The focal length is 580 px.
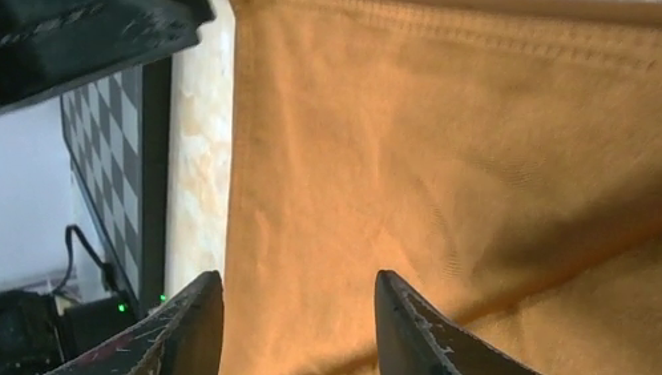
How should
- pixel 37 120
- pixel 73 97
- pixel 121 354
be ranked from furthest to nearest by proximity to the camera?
pixel 37 120, pixel 73 97, pixel 121 354

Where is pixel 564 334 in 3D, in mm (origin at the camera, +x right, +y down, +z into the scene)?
(58, 37, 144)

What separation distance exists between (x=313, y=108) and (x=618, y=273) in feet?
0.42

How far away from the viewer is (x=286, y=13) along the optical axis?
222 mm

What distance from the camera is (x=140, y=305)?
1.553 feet

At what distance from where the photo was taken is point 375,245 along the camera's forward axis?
0.21 m

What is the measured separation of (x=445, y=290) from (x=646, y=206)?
0.07 metres

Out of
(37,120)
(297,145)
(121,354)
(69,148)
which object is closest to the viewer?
(121,354)

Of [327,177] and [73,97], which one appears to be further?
[73,97]

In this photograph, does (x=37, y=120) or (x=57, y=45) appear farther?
(x=37, y=120)

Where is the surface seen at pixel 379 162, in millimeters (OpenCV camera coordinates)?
(16, -8, 197)

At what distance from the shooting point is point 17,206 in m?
0.77

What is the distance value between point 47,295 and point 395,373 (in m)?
0.51

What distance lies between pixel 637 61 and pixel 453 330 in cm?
6.1

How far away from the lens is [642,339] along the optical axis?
12.6 centimetres

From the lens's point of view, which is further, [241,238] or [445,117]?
[241,238]

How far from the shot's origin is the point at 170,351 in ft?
0.30

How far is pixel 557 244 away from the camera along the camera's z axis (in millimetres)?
136

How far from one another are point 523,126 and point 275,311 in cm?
16.9

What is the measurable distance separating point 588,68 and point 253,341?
0.22 metres

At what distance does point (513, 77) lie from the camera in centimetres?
13.9

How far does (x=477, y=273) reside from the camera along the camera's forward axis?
0.528 ft

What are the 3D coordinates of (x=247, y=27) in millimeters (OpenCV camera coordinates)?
(-36, -68, 245)
